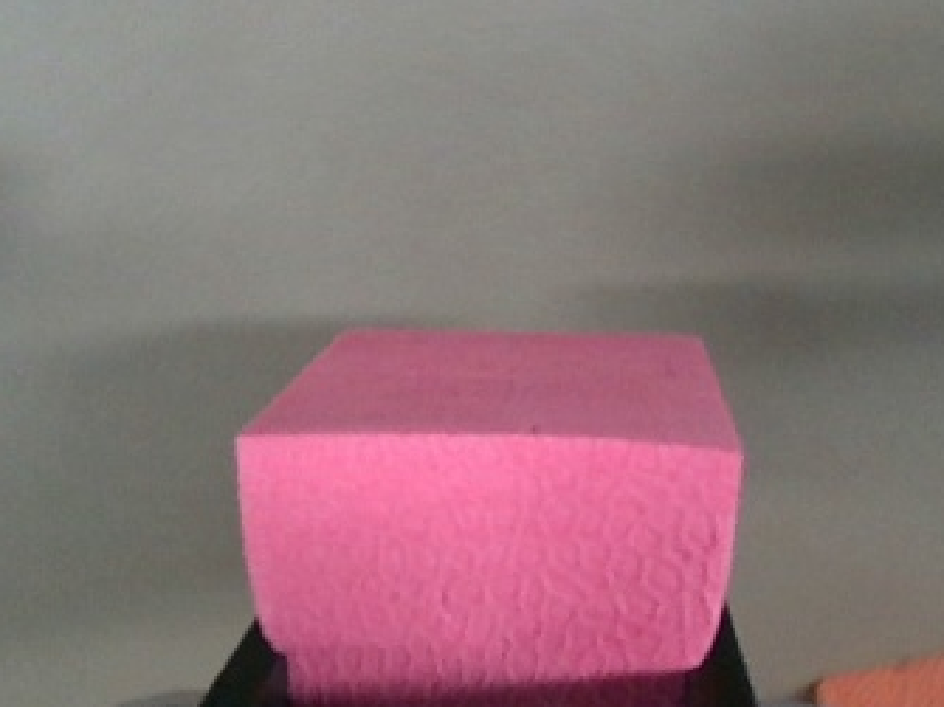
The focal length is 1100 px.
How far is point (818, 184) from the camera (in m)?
0.313
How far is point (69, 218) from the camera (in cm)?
28.1
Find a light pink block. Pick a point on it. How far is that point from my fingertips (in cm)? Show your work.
Where the fingertips would meet: pixel (497, 678), depth ≈ 16.4 cm
Light pink block: pixel (491, 514), depth ≈ 12.9 cm
Forward = object depth − fingertip depth = 12.9 − 16.4 = -3.5 cm
Right of the fingertips ≈ 0.2 cm
Down from the fingertips ≈ -3.3 cm
Straight-line distance = √(forward² + right² + down²) = √((-3.5)² + 0.2² + (-3.3)²) = 4.8 cm
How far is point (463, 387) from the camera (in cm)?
14.8
